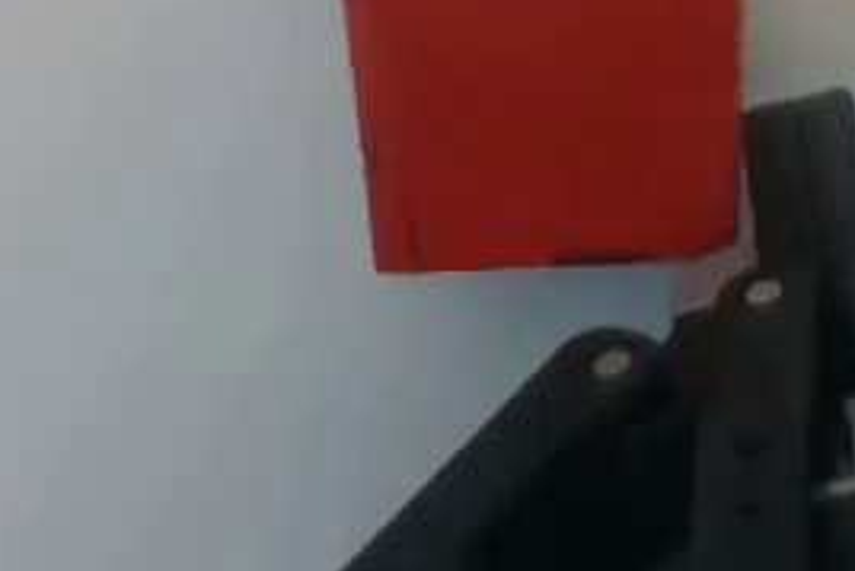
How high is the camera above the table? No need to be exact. 26 cm
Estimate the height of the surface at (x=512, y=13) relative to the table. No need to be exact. 5 cm
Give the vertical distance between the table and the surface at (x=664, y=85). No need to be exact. 6 cm
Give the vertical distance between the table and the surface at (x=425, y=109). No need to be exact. 6 cm
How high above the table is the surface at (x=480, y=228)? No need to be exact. 6 cm
